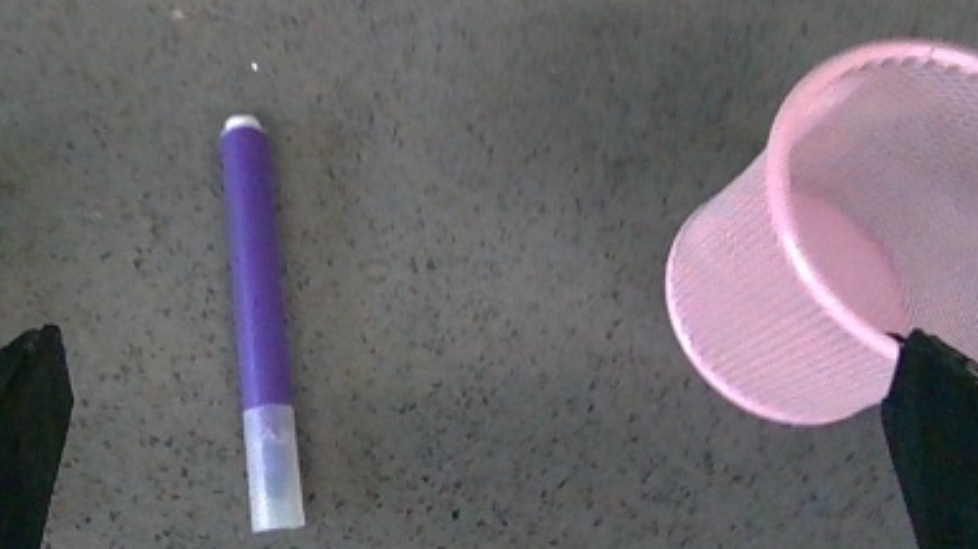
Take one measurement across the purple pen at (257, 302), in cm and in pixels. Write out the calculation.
Real size ≈ 13.1 cm
Edge pixels: (240, 115), (278, 527)
Apparent size = √((278 - 240)² + (527 - 115)²) = 414 px
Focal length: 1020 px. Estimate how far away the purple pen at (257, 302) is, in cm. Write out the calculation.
Distance = focal length · real size / apparent size = 1020 · 13.1 / 414 = 32.3 cm
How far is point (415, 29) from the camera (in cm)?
37.4
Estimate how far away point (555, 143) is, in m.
0.357
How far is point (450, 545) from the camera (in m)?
0.299
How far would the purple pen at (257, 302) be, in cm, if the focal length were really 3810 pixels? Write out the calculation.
Distance = focal length · real size / apparent size = 3810 · 13.1 / 414 = 120.6 cm
